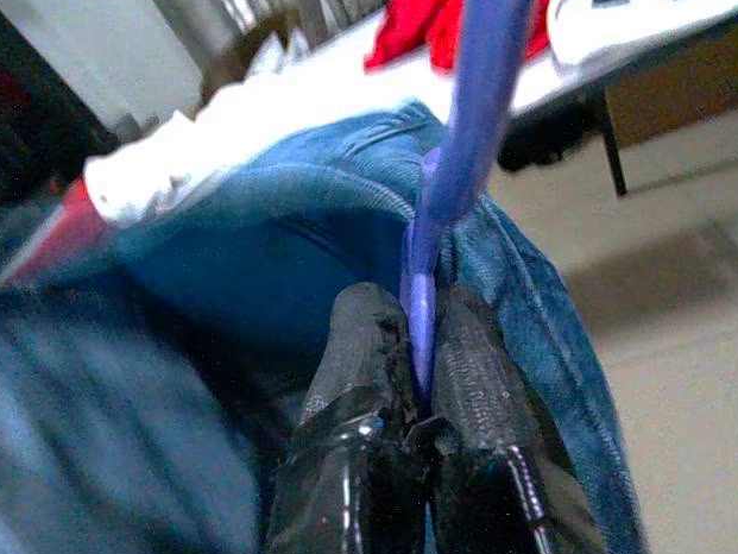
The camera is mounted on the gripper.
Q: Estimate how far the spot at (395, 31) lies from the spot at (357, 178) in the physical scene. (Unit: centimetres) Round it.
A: approx 64 cm
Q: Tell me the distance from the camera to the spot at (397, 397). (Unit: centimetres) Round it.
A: 6 cm, roughly.
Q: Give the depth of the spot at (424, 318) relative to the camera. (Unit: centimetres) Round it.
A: Close to 8 cm.
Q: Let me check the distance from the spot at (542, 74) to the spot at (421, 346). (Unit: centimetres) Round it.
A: ~48 cm
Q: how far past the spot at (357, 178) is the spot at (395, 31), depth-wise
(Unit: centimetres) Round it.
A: Around 55 cm, I think.
